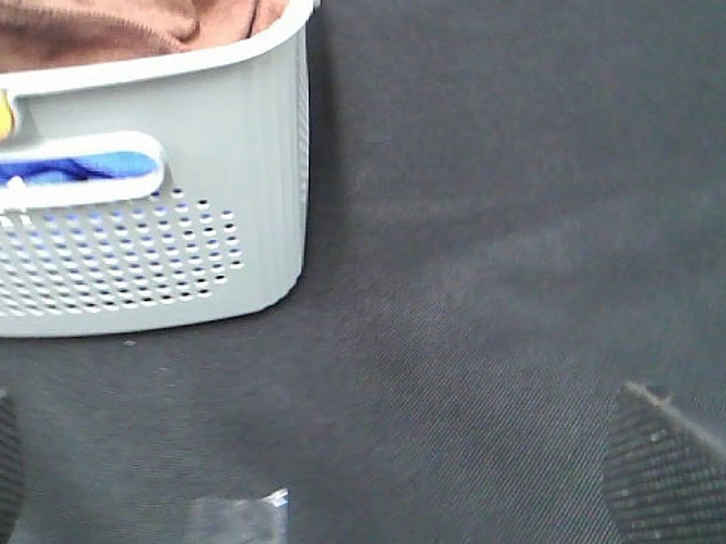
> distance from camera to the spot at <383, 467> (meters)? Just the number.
0.380
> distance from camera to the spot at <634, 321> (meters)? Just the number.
0.436
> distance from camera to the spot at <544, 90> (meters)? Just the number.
0.565
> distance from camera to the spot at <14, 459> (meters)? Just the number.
0.116
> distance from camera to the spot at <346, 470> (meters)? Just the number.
0.379
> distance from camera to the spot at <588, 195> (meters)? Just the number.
0.497
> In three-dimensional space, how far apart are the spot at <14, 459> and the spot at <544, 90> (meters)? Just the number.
0.516
